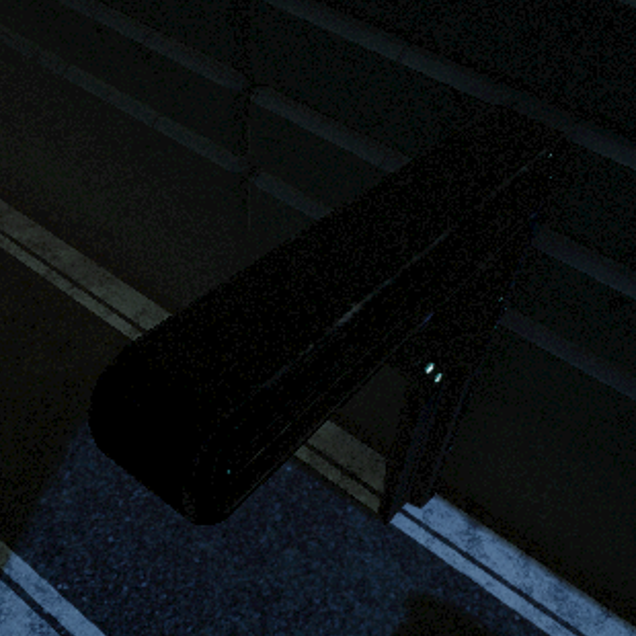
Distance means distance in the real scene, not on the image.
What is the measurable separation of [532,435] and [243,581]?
3.48 metres

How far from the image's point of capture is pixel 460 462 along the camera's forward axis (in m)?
7.67

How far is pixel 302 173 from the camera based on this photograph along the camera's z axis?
259 inches

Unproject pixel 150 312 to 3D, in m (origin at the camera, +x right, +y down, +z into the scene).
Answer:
(-2.37, -0.05, 9.94)

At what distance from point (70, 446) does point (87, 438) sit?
199 millimetres

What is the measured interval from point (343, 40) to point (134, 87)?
307cm

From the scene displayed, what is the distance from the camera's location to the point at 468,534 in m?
7.64

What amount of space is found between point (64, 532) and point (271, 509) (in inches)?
87.0

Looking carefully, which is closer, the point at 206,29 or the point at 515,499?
the point at 206,29

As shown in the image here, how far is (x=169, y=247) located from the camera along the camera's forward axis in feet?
30.6

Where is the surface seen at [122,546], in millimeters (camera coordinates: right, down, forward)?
(-2079, 2491, 7355)

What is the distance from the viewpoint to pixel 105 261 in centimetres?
1066

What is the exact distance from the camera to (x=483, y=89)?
4.92 metres

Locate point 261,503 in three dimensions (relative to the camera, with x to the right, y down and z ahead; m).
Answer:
(-0.63, 2.20, 7.81)

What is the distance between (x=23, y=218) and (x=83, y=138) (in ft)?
8.72

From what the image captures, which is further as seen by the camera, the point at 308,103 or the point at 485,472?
the point at 485,472

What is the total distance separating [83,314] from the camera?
981 centimetres

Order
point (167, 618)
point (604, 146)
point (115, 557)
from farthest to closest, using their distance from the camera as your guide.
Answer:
point (115, 557) > point (167, 618) > point (604, 146)

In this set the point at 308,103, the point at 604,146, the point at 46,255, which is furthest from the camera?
the point at 46,255

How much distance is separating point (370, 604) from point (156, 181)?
5.70m

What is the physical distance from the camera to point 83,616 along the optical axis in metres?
6.81

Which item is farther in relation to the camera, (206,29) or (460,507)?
(460,507)

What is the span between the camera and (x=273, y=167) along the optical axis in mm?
6805
